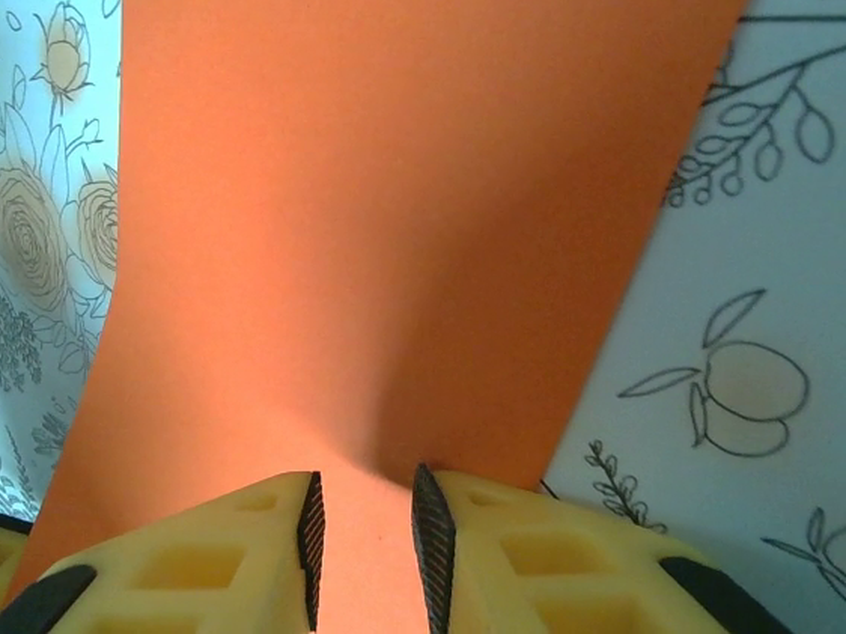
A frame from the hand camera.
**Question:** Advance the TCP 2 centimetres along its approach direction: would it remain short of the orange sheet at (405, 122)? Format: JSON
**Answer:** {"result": false}

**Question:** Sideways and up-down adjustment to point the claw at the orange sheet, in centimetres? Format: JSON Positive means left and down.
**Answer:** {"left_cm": 0, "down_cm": -6}

